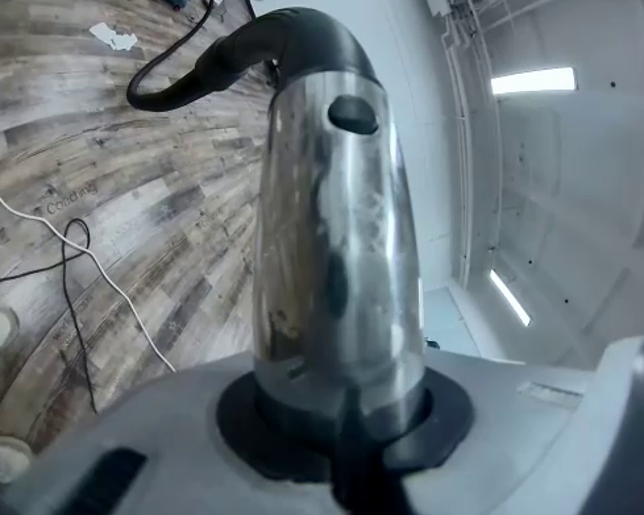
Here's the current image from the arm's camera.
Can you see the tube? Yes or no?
yes
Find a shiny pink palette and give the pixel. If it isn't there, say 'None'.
None
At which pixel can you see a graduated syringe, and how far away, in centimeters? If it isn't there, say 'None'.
None
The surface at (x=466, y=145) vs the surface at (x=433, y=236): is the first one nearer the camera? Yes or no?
yes
